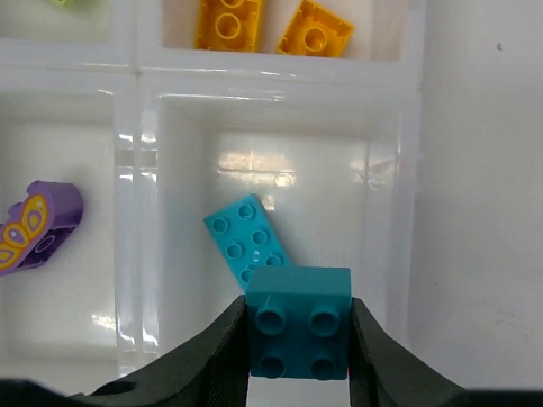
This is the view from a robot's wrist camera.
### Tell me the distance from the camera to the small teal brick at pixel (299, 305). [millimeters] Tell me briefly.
128 mm from the camera.

